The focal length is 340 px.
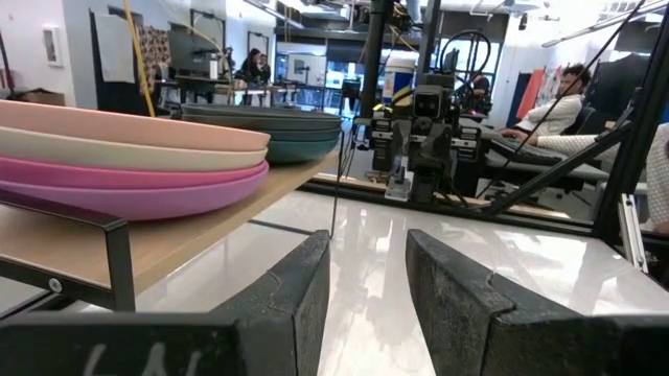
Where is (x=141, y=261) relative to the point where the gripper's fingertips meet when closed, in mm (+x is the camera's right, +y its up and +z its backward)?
(-116, -19, -73)

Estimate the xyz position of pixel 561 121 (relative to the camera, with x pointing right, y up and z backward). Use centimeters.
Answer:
(209.1, 65.0, -312.2)

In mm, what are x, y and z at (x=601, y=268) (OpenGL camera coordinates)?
(430, -126, -544)

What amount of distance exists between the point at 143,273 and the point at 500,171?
1.049m

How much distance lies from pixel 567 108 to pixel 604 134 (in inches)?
119.31

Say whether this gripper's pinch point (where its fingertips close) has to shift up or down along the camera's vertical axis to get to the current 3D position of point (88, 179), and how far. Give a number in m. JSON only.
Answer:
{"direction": "up", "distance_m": 0.026}

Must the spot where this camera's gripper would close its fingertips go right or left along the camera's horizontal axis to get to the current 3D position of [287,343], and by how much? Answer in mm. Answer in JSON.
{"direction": "left", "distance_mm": 19}

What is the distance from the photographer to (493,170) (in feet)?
3.436

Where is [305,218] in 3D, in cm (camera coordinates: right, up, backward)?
(-6.0, -5.2, -64.1)

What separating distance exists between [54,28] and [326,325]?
651.1 centimetres

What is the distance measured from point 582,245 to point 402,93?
0.789 metres

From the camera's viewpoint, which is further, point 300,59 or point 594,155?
point 300,59

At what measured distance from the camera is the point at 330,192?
2.574ft

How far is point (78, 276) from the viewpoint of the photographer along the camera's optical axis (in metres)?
0.161

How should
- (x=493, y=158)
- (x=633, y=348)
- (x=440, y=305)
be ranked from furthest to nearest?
(x=493, y=158) > (x=440, y=305) > (x=633, y=348)

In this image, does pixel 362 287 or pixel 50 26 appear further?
pixel 50 26

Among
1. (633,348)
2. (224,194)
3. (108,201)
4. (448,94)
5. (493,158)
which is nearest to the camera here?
(633,348)

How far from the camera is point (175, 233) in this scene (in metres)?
0.216

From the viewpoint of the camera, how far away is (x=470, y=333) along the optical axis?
0.063 metres

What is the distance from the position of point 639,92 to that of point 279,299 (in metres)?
0.786

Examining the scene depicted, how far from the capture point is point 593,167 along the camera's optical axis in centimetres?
94.8

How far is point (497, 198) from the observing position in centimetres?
73.9

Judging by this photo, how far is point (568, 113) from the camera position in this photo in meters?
3.112

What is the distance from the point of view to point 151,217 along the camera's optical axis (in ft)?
0.670

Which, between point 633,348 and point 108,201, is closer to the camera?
point 633,348

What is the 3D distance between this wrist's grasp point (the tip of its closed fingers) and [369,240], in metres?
0.472

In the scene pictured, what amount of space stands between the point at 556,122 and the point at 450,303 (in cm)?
371.4
